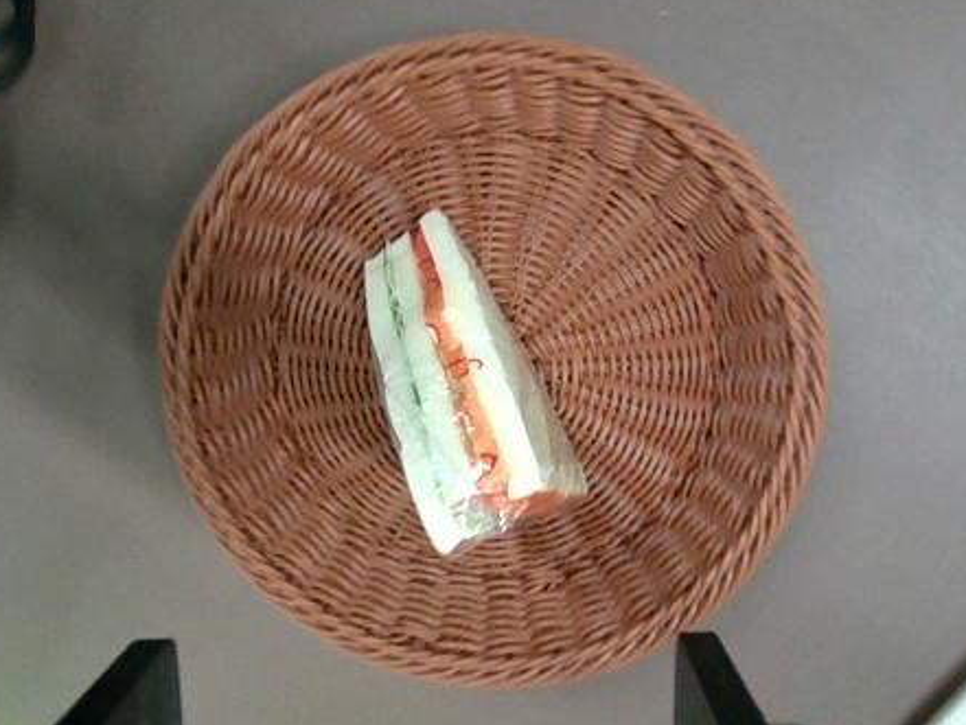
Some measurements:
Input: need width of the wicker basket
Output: About 28.8 cm
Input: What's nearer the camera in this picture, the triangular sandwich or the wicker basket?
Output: The triangular sandwich
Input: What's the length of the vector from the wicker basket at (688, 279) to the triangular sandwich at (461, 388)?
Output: About 13.2 cm
